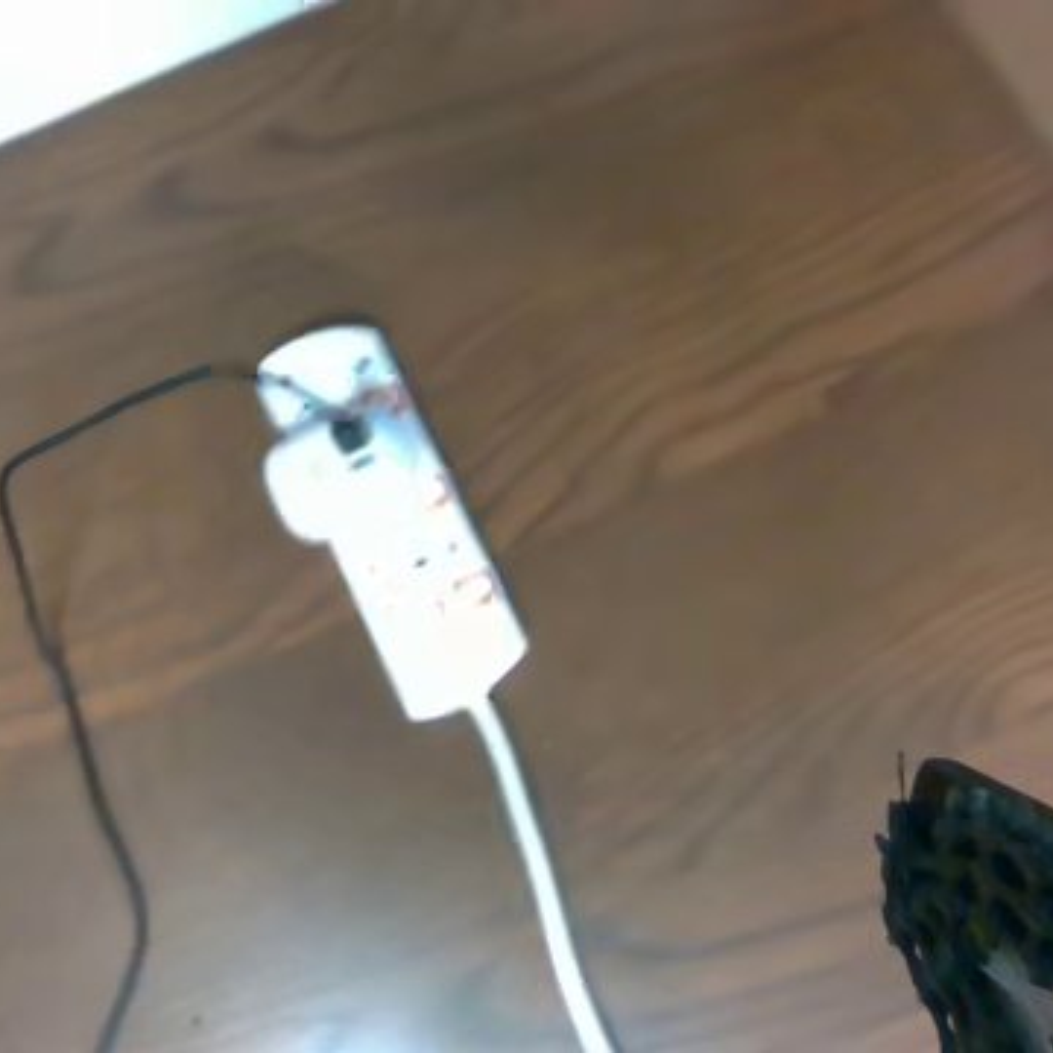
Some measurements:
Tell me the width of the white adapter at pixel 361,487 in the real world. (Unit: millimetres)
Answer:
68 millimetres.
What's the overall length of the white adapter at pixel 361,487, in millimetres?
Answer:
210 millimetres.
Need depth of the white adapter at pixel 361,487 from the camera. (Unit: millimetres)
Answer:
455 millimetres.
